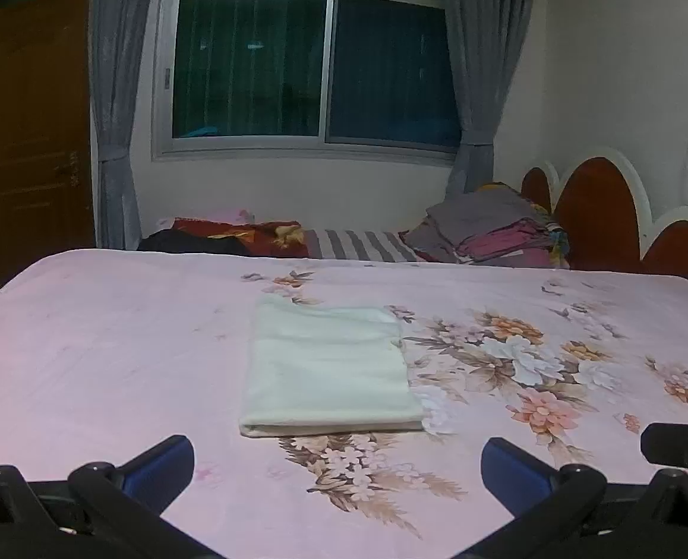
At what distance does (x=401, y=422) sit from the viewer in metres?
0.414

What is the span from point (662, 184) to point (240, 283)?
1.592 m

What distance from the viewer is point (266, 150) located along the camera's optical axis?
7.334 ft

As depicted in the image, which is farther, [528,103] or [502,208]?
[528,103]

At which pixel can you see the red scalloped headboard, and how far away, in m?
[606, 212], 1.651 m

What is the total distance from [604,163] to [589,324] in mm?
1278

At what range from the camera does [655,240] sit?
1.356 meters

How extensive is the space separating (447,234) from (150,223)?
4.971ft

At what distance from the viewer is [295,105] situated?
220.7 centimetres

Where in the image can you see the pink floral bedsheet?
[71, 349]

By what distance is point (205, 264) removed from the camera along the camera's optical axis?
0.841 meters

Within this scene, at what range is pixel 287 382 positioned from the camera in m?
0.436

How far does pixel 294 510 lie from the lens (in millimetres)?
311

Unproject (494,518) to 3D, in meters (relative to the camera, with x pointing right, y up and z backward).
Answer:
(0.125, -0.193, -0.310)

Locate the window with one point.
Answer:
(315, 63)

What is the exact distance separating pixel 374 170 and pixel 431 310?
171.7 cm

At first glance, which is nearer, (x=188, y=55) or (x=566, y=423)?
(x=566, y=423)

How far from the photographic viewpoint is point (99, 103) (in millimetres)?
1810

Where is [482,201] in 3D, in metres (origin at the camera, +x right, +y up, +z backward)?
(0.664, 0.389, -2.055)

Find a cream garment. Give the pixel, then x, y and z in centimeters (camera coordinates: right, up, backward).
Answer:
(327,369), at (-1.8, -9.5, -46.1)

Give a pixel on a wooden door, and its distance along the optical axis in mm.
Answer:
(35, 129), 1852 mm

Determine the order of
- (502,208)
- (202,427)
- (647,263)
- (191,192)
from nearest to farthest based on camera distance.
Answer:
1. (202,427)
2. (647,263)
3. (502,208)
4. (191,192)
